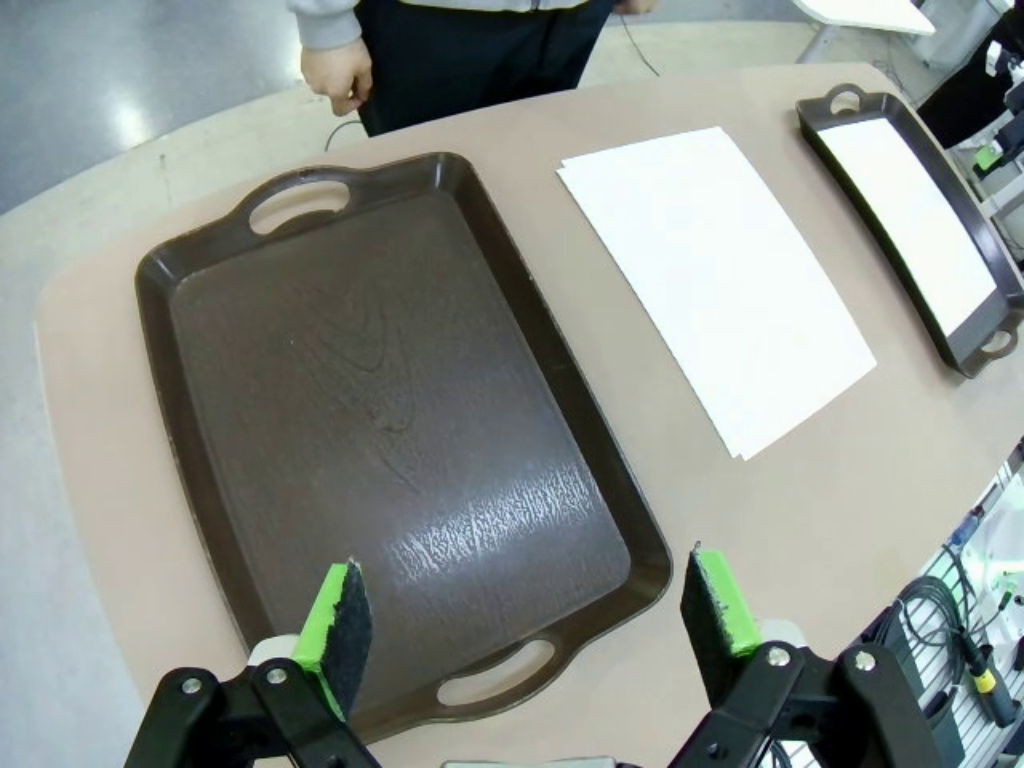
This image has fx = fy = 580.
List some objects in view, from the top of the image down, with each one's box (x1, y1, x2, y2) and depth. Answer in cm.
- white paper sheet: [819, 118, 997, 336]; 59.1 cm
- white paper sheet: [558, 128, 875, 459]; 49.1 cm
- brown serving tray: [136, 154, 670, 739]; 41.0 cm

